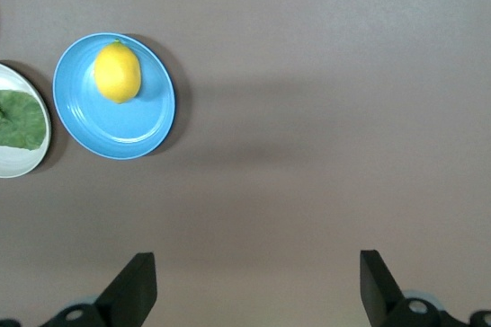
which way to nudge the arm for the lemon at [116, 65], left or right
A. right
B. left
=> B
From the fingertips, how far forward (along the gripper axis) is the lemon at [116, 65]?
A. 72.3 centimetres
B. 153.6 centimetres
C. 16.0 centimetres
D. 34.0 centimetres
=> D
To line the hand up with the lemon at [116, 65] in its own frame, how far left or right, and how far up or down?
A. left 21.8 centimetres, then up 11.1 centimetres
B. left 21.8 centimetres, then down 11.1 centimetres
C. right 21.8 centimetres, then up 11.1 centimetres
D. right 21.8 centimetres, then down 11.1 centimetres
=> A
